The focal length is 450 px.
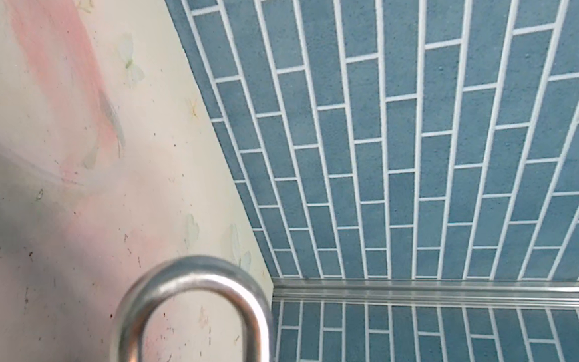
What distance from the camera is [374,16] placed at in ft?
1.704

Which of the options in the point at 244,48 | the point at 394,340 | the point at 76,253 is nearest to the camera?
the point at 76,253

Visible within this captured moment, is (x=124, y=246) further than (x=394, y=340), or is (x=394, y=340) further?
(x=394, y=340)

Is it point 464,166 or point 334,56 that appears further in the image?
point 464,166

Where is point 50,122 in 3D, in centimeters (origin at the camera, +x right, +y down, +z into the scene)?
(-16.3, -3.7, 27.8)

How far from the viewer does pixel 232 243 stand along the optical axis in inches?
25.43

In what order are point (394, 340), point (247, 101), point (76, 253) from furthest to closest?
point (394, 340)
point (247, 101)
point (76, 253)

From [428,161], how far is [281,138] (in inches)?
7.96

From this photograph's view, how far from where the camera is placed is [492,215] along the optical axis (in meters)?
0.745

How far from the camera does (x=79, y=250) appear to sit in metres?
0.298

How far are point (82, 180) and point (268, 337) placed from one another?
26.8 cm

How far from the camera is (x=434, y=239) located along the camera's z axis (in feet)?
2.623

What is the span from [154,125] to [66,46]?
0.446 feet

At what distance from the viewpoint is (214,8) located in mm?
517

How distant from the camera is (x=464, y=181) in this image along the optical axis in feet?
2.288

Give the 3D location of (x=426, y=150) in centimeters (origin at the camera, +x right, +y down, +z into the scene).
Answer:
(17.4, -3.5, 65.8)

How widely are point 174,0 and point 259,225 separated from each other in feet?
1.346

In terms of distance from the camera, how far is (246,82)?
58.8cm

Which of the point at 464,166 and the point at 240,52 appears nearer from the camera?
the point at 240,52

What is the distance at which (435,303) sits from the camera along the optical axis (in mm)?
885

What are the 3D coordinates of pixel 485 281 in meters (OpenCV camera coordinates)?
(0.328, 0.168, 0.871)

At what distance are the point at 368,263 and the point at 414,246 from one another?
9.1cm

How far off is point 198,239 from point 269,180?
0.222 metres
